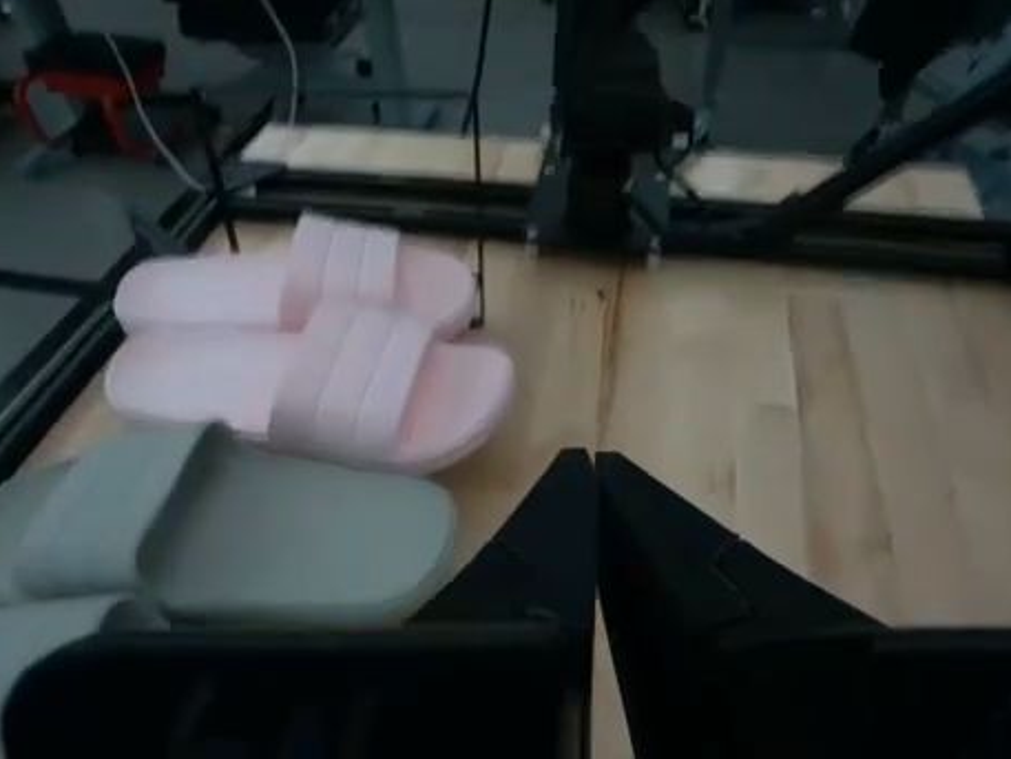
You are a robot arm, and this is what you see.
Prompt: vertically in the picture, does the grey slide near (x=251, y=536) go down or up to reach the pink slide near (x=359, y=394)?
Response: up

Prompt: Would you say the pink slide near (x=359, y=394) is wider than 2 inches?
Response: Yes

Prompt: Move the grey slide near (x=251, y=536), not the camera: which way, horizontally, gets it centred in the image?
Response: right

